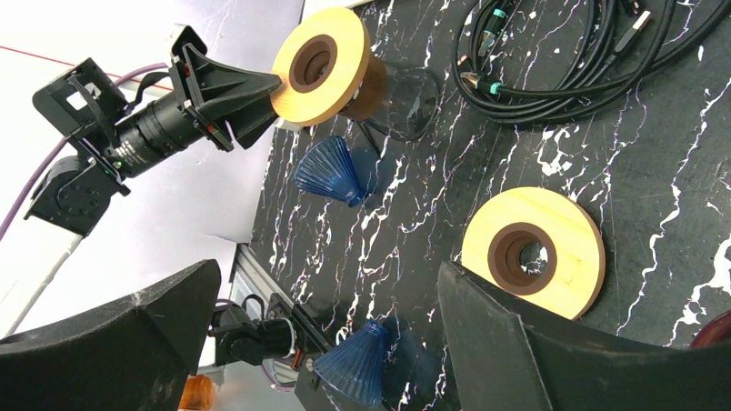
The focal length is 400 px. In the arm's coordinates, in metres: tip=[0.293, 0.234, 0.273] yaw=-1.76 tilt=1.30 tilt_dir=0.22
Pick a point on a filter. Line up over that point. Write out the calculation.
Filter: at (349, 367)
Going straight down, the gripper lands at: (595, 284)
Gap right in the picture ≈ -0.255 m
Gap up in the picture ≈ -0.080 m
Picture right, in the arm's axes = (cos(yaw), sin(yaw)) = (cos(-1.76), sin(-1.76)) = (-0.188, -0.982)
Picture up, in the arm's axes = (-sin(yaw), cos(yaw)) = (0.982, -0.188)
Move = gap right × picture right + gap up × picture up = -0.255 × (-0.188, -0.982) + (-0.080) × (0.982, -0.188) = (-0.031, 0.265) m
New position = tip + move = (0.293, 0.234) + (-0.031, 0.265) = (0.262, 0.499) m
Distance to move = √((-0.031)² + 0.265²) = 0.267 m
Lined up to begin with (within 0.02 m)? 0.267 ≥ 0.02, so no
